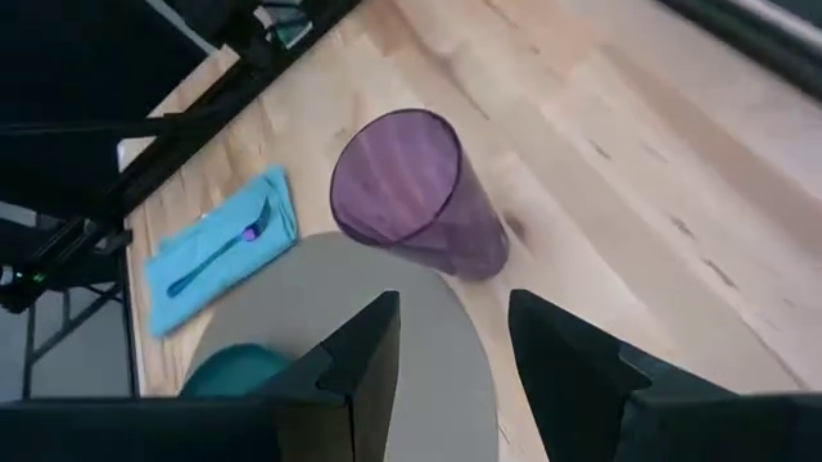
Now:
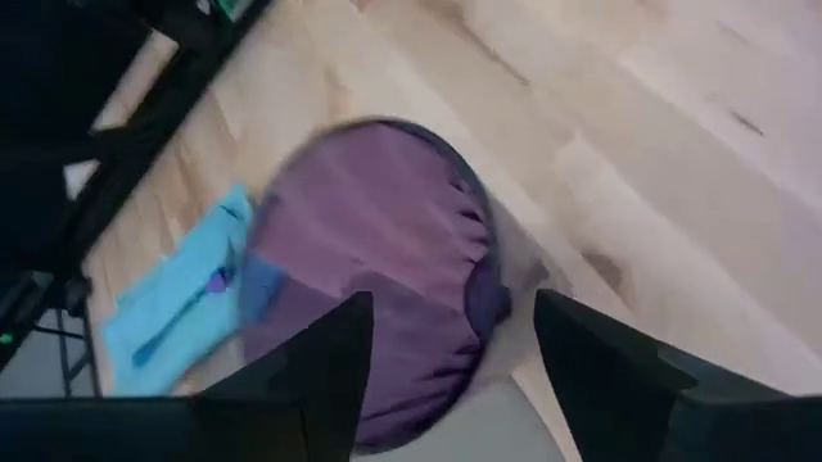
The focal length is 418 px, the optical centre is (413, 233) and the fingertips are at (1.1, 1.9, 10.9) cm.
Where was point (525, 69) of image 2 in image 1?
[488, 109]
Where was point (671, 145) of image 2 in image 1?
[562, 161]
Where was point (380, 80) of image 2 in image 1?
[392, 104]
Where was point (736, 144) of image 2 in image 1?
[598, 167]
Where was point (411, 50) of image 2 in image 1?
[416, 87]
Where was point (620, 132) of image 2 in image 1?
[536, 150]
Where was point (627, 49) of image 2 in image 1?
[545, 104]
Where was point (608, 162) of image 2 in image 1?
[527, 166]
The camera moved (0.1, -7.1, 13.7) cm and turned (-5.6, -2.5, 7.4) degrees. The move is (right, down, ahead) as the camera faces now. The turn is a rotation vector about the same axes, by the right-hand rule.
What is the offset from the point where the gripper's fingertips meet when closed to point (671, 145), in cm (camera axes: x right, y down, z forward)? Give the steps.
Same point in image 1: (562, 161)
Lens distortion: small
Without the rotation = (562, 161) rotated by (5.6, 2.5, -7.4) degrees = (573, 96)
Disparity in x = 573 − 671 = -98 px
Pixels from centre = 573 − 413 = 160 px
Depth = (focal length × move right − pixels from centre × move ahead) / disparity = (418 × 0.1 − 160 × 13.7) / (-98) = (41.8 − 2192) / (-98) = -2150.2 / (-98) = 21.9 cm
Right of the camera ≈ 13.7 cm
Down from the camera ≈ -4.6 cm
From the fingertips = (right, down, depth) − fingertips = (13.7, -4.6, 21.9) − (1.1, 1.9, 10.9) = (12.6, -6.5, 11.0) cm
Between the fingers? no
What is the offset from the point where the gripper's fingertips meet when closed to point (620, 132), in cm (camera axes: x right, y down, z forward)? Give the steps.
Same point in image 1: (536, 150)
Lens distortion: small
Without the rotation = (536, 150) rotated by (5.6, 2.5, -7.4) degrees = (545, 88)
Disparity in x = 545 − 620 = -75 px
Pixels from centre = 545 − 413 = 132 px
Depth = (focal length × move right − pixels from centre × move ahead) / disparity = (418 × 0.1 − 132 × 13.7) / (-75) = (41.8 − 1808.4) / (-75) = -1766.6 / (-75) = 23.6 cm
Right of the camera = (x − centre x) × depth / focal length = (620 − 413) × 23.6 / 418 = 11.7 cm
Down from the camera = (y − centre y) × depth / focal length = (132 − 233) × 23.6 / 418 = -5.7 cm
From the fingertips = (right, down, depth) − fingertips = (11.7, -5.7, 23.6) − (1.1, 1.9, 10.9) = (10.6, -7.6, 12.7) cm
Between the fingers? no
